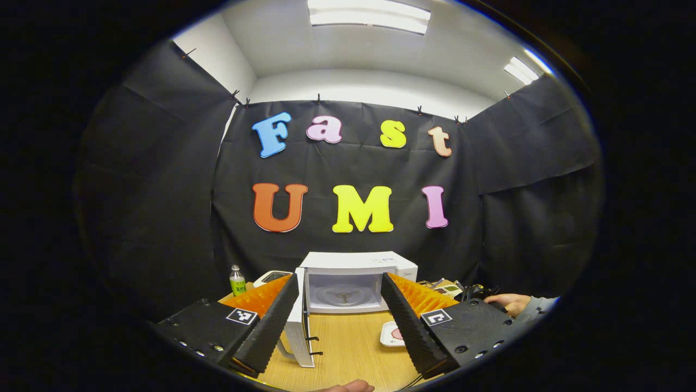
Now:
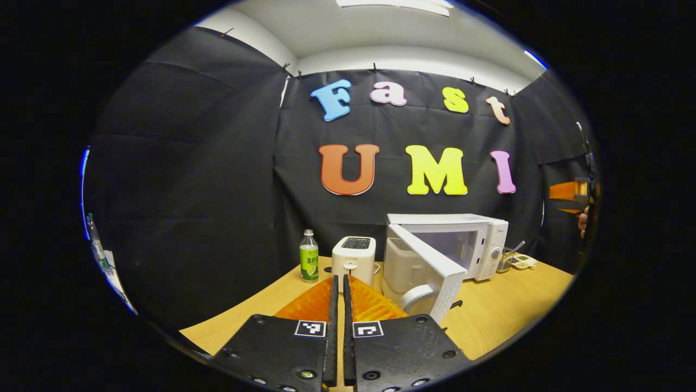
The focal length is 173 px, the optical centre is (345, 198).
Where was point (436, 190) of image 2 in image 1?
[360, 228]
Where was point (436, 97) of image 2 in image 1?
[373, 132]
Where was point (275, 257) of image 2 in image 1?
[219, 283]
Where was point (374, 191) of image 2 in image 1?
[302, 228]
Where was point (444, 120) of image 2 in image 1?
[377, 156]
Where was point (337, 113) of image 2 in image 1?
[273, 150]
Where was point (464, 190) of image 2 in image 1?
[390, 228]
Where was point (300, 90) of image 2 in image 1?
[244, 121]
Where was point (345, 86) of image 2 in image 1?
[284, 120]
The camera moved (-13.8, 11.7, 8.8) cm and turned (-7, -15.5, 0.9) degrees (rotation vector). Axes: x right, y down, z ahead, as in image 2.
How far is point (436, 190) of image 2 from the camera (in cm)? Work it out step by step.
Match in image 1: (360, 228)
Lens distortion: too large to triangulate
Depth by eye ≈ 82.1 cm
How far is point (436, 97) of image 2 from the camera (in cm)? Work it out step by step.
Match in image 1: (373, 132)
Lens distortion: too large to triangulate
Depth by eye ≈ 82.4 cm
